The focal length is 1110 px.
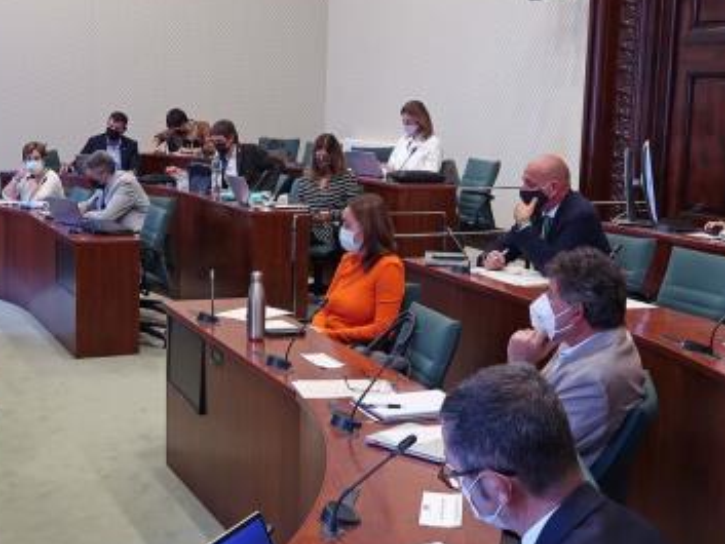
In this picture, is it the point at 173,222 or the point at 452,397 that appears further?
the point at 173,222

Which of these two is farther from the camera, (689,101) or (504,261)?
(689,101)

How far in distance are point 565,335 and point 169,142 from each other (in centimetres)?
806

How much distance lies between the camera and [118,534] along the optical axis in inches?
154

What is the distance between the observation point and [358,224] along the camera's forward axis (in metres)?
4.41

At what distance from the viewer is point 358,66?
11552 mm

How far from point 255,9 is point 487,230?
4.79 metres

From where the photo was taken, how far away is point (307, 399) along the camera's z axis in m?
3.25

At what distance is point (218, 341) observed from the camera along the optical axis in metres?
4.03

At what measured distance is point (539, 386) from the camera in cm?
167

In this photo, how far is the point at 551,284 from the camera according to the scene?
287 cm

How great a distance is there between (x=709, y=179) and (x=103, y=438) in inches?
186

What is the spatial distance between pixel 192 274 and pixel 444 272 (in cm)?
326

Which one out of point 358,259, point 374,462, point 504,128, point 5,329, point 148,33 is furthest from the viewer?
point 148,33

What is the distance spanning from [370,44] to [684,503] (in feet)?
27.8

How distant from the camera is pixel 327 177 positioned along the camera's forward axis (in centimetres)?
735

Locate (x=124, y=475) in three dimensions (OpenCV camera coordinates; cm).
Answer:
(-99, 84, 454)

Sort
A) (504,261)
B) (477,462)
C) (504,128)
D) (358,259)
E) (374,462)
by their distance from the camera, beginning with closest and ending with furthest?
(477,462)
(374,462)
(358,259)
(504,261)
(504,128)

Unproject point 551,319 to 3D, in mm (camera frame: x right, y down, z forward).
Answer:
(491, 124, 2905)

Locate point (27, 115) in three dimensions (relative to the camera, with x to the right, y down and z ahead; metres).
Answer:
(-3.30, -1.54, 10.83)

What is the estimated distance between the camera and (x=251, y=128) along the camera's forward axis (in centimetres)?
1200

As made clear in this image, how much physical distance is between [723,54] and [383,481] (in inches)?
228

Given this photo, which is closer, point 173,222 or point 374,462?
point 374,462
